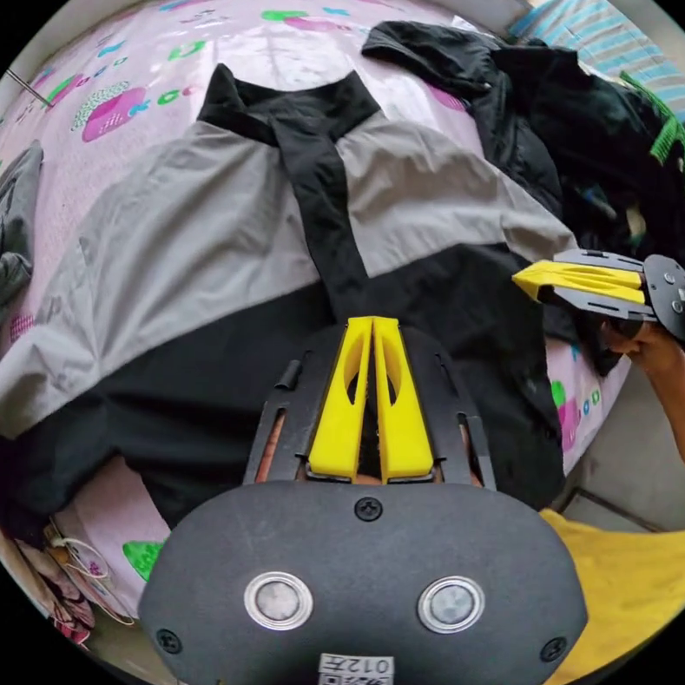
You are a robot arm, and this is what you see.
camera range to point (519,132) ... 11.5 inches
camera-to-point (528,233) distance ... 11.4 inches
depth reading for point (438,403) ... 3.0 inches
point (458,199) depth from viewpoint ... 10.7 inches
